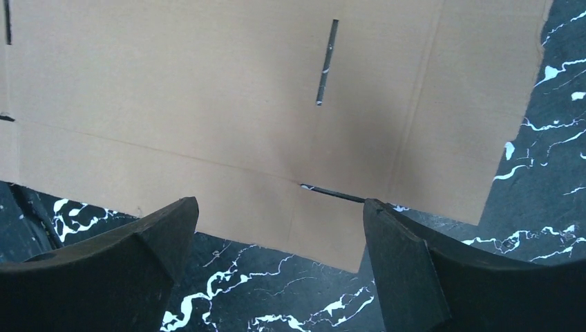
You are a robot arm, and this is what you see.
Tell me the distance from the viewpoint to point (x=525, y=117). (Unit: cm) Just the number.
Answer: 19
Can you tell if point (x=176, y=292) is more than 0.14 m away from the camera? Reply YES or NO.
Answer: YES
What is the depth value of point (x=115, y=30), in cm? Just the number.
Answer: 26
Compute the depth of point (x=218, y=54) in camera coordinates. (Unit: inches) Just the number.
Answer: 9
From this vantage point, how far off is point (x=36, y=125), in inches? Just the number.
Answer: 12
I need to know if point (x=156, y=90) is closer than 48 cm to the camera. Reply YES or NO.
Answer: YES
